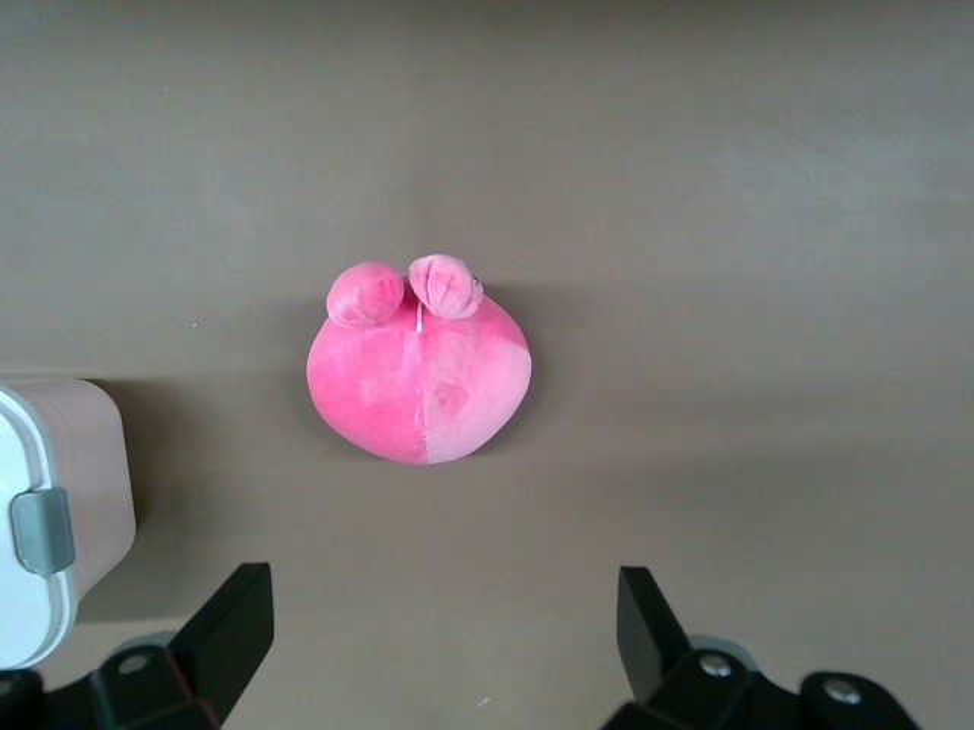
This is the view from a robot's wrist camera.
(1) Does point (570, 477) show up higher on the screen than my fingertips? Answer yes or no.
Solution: yes
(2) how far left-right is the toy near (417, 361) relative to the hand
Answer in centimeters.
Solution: 4 cm left
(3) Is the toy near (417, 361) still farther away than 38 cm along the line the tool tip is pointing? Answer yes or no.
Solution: no
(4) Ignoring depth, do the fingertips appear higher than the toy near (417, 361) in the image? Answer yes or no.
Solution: no
